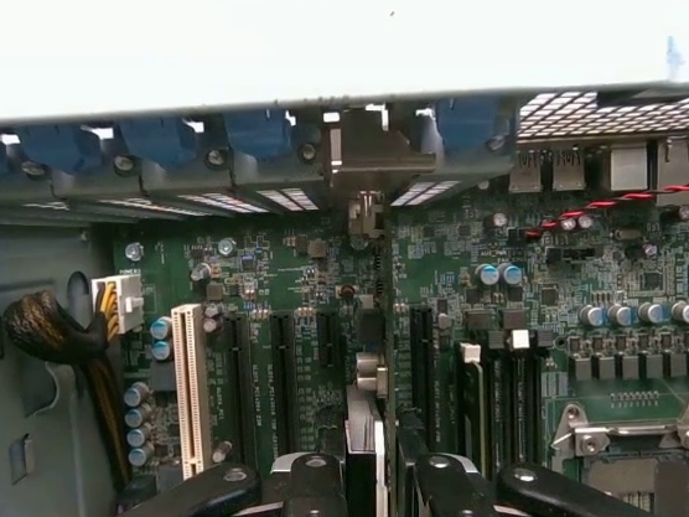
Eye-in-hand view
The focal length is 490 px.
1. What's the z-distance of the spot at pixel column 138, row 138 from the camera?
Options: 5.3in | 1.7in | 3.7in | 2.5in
3.7in
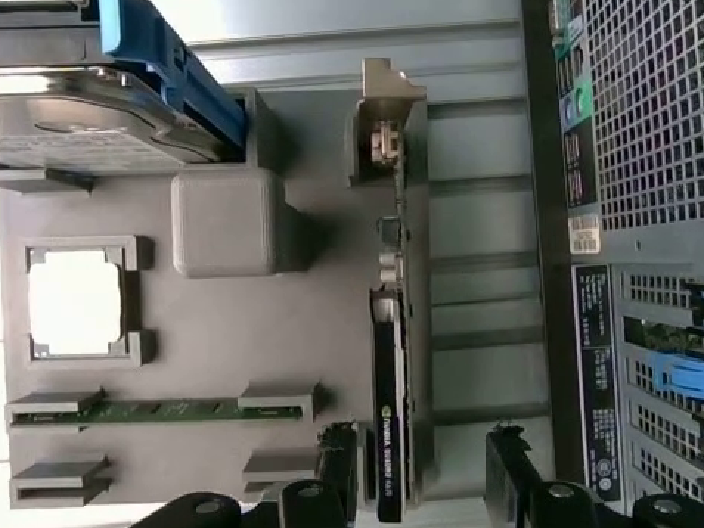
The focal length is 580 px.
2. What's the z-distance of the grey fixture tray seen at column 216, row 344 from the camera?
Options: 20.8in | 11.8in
11.8in
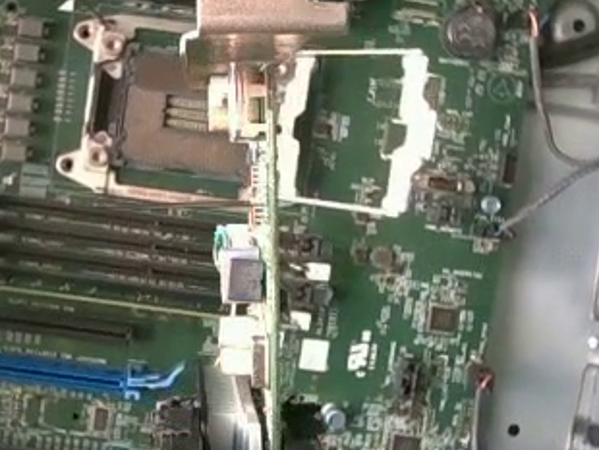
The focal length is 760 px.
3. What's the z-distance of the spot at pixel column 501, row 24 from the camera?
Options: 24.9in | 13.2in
13.2in
